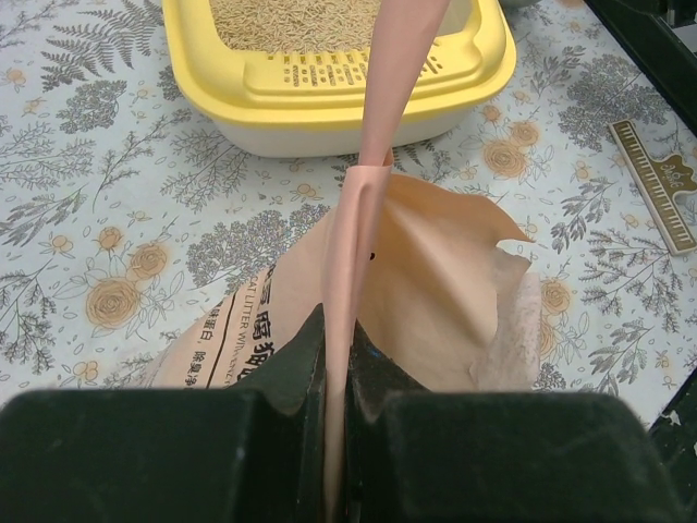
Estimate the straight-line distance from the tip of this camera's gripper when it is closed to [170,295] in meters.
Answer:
0.222

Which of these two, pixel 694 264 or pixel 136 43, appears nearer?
pixel 694 264

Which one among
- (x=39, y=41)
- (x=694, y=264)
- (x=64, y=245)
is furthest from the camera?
(x=39, y=41)

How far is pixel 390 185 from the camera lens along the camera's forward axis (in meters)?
0.127

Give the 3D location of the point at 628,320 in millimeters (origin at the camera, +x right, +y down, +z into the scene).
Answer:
(241, 46, 353)

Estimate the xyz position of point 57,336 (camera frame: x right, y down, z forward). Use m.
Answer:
(-0.208, 0.052, 0.310)

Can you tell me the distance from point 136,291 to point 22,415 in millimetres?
324

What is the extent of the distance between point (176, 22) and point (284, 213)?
16.6cm

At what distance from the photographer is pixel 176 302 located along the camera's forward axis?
32.8 centimetres

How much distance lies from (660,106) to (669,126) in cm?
2.8

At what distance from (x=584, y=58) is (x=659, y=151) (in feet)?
0.449

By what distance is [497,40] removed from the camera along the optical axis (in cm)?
32.8

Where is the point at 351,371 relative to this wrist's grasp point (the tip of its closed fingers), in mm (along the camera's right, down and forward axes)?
(4, 5, -55)

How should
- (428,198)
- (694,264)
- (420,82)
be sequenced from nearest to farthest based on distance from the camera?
(428,198) < (420,82) < (694,264)

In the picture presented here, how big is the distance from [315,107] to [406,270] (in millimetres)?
204

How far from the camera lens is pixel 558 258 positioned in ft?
1.217

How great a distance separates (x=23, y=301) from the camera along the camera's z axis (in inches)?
12.53

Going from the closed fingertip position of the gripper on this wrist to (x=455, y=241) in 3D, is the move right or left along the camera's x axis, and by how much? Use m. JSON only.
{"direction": "right", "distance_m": 0.038}

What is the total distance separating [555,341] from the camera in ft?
1.116

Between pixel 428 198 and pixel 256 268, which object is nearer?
pixel 428 198

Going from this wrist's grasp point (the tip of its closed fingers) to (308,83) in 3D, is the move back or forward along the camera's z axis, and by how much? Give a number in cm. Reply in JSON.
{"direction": "forward", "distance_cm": 15.5}

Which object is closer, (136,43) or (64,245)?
(64,245)

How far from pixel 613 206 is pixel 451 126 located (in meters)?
0.172

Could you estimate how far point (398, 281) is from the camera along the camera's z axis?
0.147 metres

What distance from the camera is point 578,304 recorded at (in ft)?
1.165

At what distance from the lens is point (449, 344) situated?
149 millimetres

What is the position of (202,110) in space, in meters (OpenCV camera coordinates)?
(-0.099, -0.112, 0.306)
